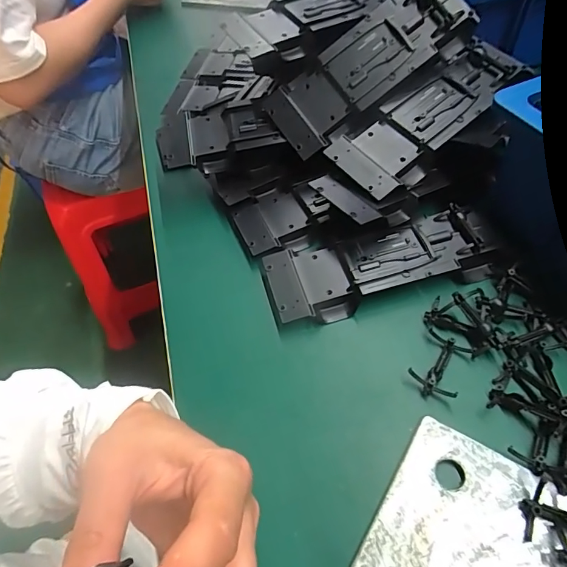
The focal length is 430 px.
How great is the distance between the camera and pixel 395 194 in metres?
0.37

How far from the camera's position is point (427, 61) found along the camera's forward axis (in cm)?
39.5

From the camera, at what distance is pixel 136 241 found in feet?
5.08

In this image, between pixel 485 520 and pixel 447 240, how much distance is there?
0.696 ft

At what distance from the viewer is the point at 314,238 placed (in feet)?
1.31

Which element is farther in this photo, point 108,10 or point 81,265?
point 81,265

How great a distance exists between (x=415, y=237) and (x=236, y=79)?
0.35 meters

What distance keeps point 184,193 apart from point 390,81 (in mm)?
236

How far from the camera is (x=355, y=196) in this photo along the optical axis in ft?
1.23

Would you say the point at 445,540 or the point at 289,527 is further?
the point at 289,527

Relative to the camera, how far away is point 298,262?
14.89 inches

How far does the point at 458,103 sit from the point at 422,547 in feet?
1.17

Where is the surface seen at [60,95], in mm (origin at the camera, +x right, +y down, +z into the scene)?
(-407, -344, 787)

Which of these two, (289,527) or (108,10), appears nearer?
(289,527)

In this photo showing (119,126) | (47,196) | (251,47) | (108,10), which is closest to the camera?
(251,47)

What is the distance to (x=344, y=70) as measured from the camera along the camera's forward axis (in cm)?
40.4

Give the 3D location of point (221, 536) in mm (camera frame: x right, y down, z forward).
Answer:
(-21, 87, 148)

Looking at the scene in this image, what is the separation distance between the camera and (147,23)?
0.76 m

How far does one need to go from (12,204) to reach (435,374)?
5.901 feet

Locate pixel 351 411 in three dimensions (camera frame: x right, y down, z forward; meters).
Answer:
(0.048, 0.090, 0.304)

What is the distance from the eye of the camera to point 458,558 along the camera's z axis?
0.24 metres

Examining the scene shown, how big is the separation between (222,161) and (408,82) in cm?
19.0

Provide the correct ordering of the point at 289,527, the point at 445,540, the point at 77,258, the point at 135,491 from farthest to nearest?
the point at 77,258
the point at 289,527
the point at 445,540
the point at 135,491
